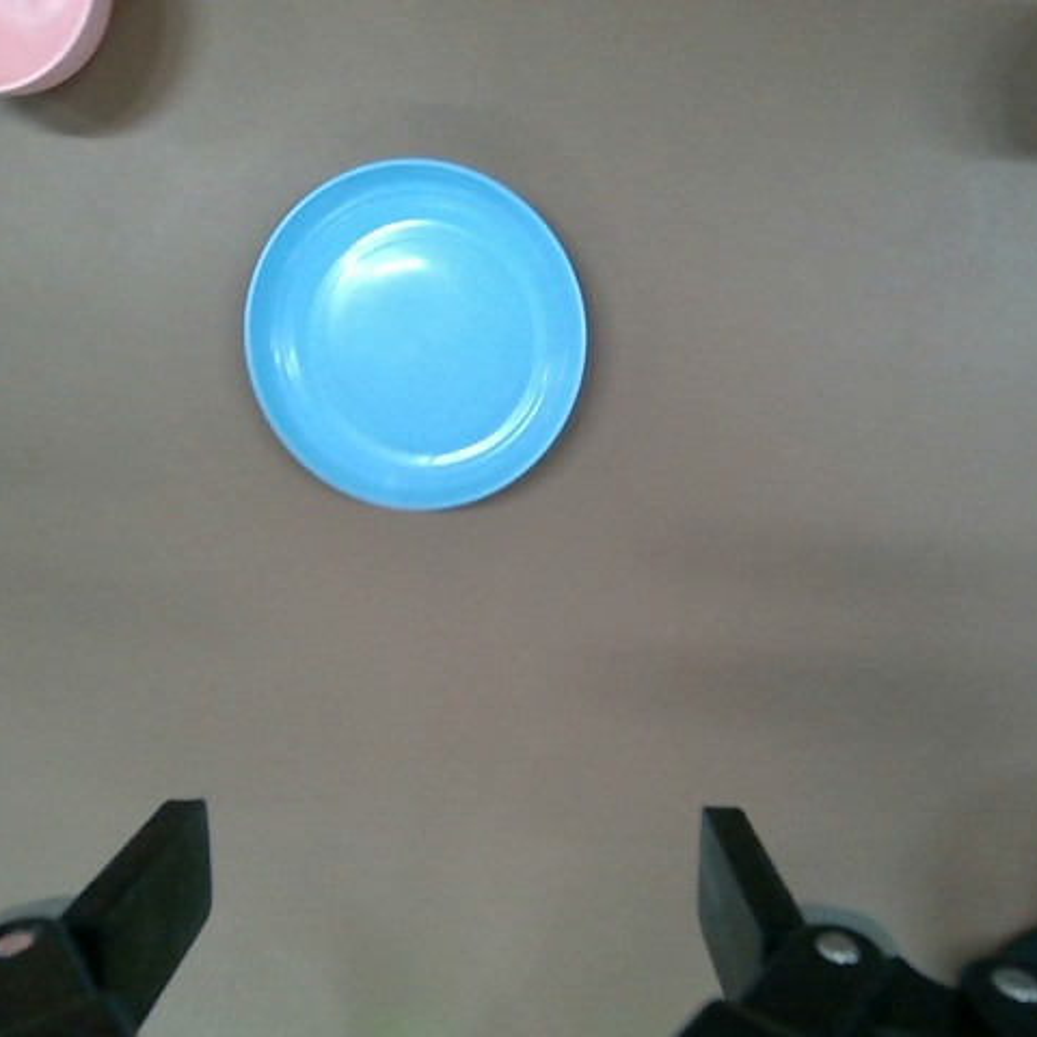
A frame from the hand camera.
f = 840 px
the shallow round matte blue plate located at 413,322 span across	201 millimeters
